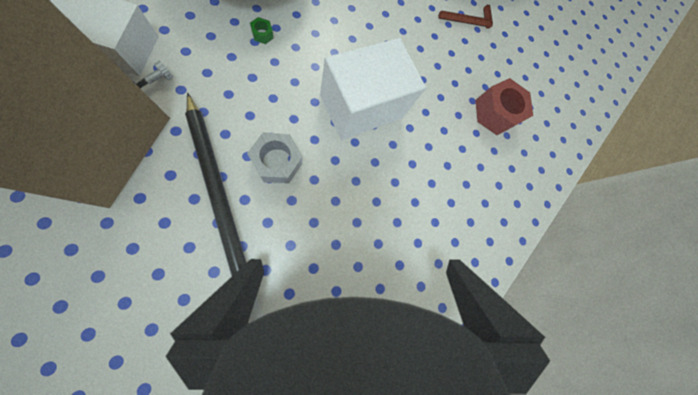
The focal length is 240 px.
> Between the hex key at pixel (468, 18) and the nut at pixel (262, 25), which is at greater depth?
The hex key is further away.
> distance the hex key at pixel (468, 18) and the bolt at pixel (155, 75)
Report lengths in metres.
About 0.225 metres, straight-line.
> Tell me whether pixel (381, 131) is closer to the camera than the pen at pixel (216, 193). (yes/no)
no
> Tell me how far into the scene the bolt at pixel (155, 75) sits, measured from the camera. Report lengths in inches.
I'd say 5.5 inches.
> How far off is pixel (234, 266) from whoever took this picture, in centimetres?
12.6 centimetres or so.
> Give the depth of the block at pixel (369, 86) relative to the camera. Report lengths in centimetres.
I'd estimate 13.1 centimetres.
